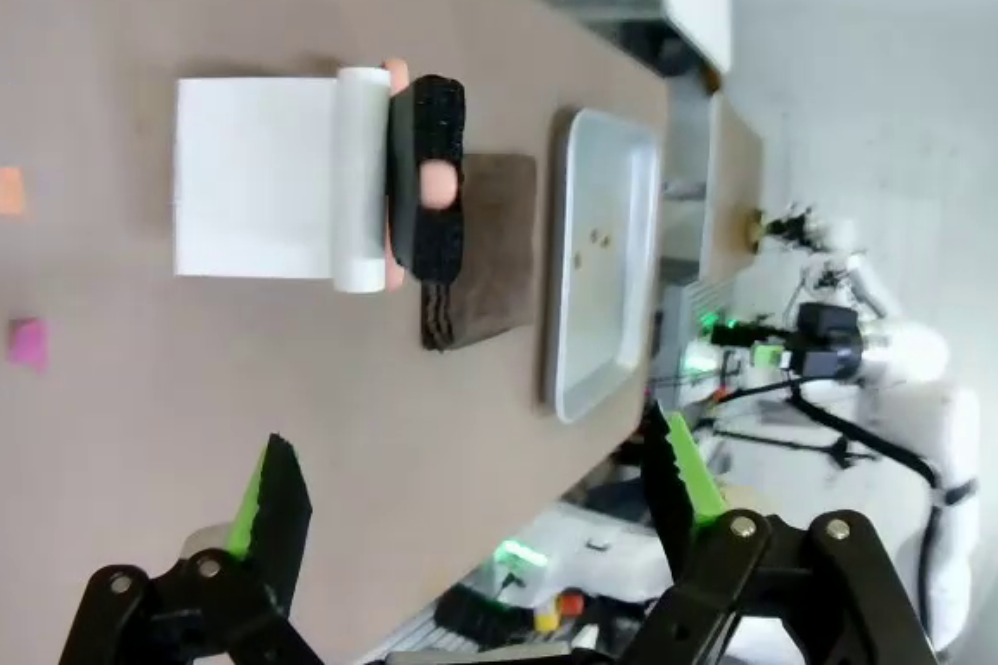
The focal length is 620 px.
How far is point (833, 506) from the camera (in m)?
3.349
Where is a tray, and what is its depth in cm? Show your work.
Location: (610, 156)
Opposite edges: (590, 408), (611, 117)
Size in the image = √((611 - 590)² + (408 - 117)²) = 292 px
Real size ≈ 36.5 cm
Depth = focal length · real size / size in the image = 620 · 36.5 / 292 = 77.5 cm
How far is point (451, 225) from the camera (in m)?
0.245
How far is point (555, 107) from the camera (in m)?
0.643
